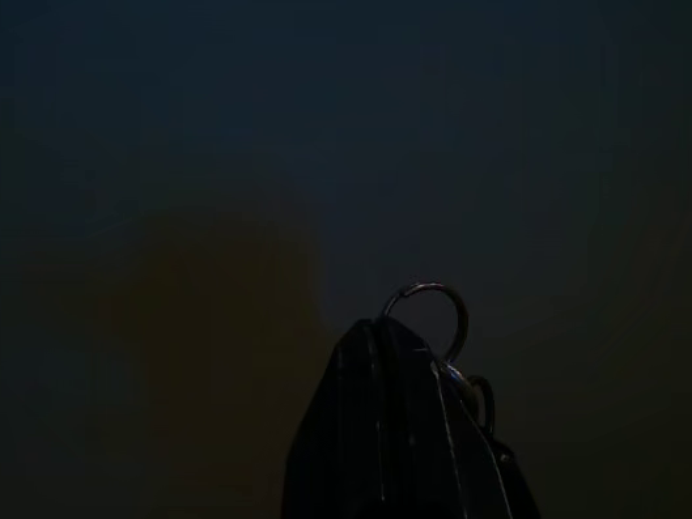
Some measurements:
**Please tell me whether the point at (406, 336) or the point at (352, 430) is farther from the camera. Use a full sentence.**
Between the point at (352, 430) and the point at (406, 336), the one that lies farther from the camera is the point at (406, 336).

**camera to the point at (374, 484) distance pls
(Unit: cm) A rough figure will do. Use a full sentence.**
In this image, the depth of the point at (374, 484) is roughly 7 cm.

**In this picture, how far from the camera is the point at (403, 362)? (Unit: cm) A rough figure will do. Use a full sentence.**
The photo places the point at (403, 362) at a depth of 9 cm.

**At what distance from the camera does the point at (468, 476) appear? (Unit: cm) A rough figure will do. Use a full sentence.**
The z-distance from the camera to the point at (468, 476) is 7 cm.

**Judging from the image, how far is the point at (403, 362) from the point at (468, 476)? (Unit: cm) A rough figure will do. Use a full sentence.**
The point at (403, 362) and the point at (468, 476) sit about 2 cm from each other.

